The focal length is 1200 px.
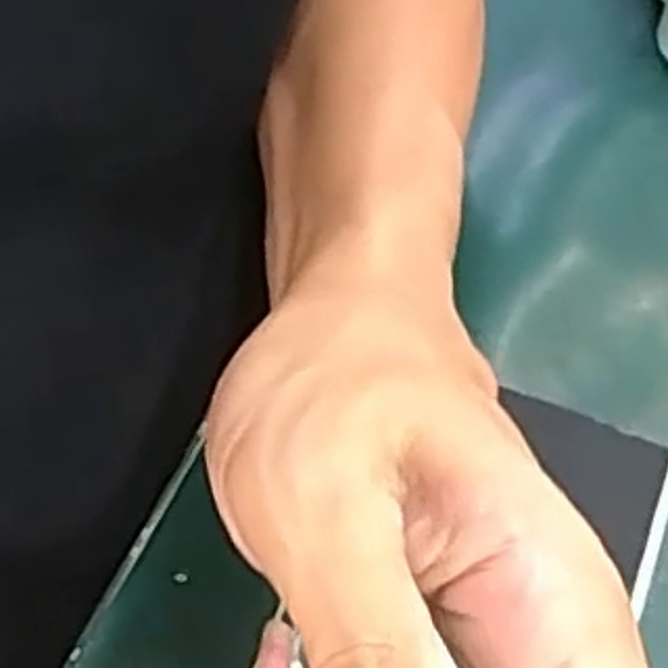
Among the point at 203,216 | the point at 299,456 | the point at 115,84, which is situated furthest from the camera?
the point at 203,216

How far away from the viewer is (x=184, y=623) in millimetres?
380

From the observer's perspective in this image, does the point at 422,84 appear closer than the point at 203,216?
Yes

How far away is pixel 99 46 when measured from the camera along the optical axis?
0.31 meters

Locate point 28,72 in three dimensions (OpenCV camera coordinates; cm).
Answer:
(-7.8, -6.7, 30.7)

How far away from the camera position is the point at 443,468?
0.22 metres

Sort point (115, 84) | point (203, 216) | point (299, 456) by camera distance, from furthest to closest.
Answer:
point (203, 216) > point (115, 84) > point (299, 456)

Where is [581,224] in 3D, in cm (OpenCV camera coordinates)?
(10.3, -4.6, 50.9)

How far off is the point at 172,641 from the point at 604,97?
0.29 metres

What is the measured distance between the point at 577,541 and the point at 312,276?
3.36 inches

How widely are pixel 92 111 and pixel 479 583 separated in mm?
188

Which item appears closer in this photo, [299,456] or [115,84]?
[299,456]

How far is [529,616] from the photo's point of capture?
0.20 metres

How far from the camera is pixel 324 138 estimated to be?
0.31 m

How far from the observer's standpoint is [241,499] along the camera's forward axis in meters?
0.21

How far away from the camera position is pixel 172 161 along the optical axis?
0.37 meters

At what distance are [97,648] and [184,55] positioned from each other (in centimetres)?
18.4

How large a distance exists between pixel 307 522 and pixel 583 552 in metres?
0.05

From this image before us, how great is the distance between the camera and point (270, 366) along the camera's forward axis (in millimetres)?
225

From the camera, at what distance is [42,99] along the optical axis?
1.045ft

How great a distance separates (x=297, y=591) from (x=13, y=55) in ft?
0.54

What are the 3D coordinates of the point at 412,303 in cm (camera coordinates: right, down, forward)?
(1.7, -0.6, 25.6)
